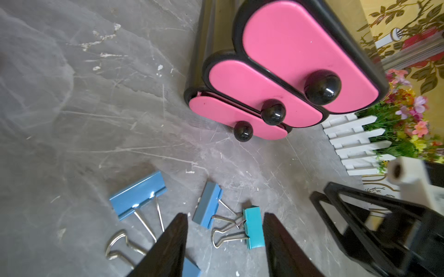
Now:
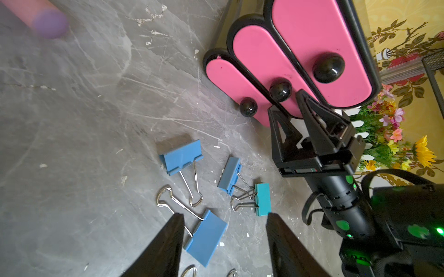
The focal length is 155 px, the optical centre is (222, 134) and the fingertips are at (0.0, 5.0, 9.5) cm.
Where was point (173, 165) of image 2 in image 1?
[125, 206]
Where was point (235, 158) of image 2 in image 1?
[212, 184]
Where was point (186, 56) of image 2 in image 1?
[146, 74]
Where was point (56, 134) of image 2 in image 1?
out of view
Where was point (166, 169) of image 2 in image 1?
[115, 212]
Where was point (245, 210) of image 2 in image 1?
[232, 243]
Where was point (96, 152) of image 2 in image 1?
[23, 206]
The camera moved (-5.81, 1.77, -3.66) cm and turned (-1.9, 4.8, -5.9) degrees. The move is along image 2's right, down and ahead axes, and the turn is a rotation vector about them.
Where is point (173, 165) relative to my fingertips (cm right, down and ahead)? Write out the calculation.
Match in image 1: (125, 206)
Lens distortion: small
With the camera's turn undone = (125, 206) rotated by (1.9, -4.8, 5.9) degrees = (100, 193)
Shift in x = 100 - 173 = -73 px
Pixels from centre = 100 - 222 = -122 px
Depth = (focal length · move right - pixels from centre · move ahead) / shift = (155 · (-5.81) - (-122) · (-3.66)) / (-73) = (-900.55 - 446.52) / (-73) = -1347.07 / (-73) = 18.5 cm
Right of the camera ≈ -5.9 cm
Down from the camera ≈ 3.4 cm
Offset = (right, down, depth) - fingertips = (-5.9, 3.4, 18.5) - (0.0, 5.0, 9.5) = (-5.9, -1.6, 9.0) cm
Would closing now pinch that exact spot? no
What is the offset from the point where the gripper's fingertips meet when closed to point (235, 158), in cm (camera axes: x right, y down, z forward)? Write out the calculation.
Match in image 1: (212, 184)
Lens distortion: small
With the camera's turn undone = (212, 184) rotated by (1.9, -4.8, 5.9) degrees = (194, 177)
Shift in x = 194 - 235 = -41 px
Pixels from centre = 194 - 222 = -28 px
Depth = (focal length · move right - pixels from centre · move ahead) / shift = (155 · (-5.81) - (-28) · (-3.66)) / (-41) = (-900.55 - 102.48) / (-41) = -1003.03 / (-41) = 24.5 cm
Right of the camera ≈ 2.0 cm
Down from the camera ≈ 3.5 cm
Offset = (right, down, depth) - fingertips = (2.0, 3.5, 24.5) - (0.0, 5.0, 9.5) = (2.0, -1.5, 15.0) cm
Would closing now pinch that exact spot? no
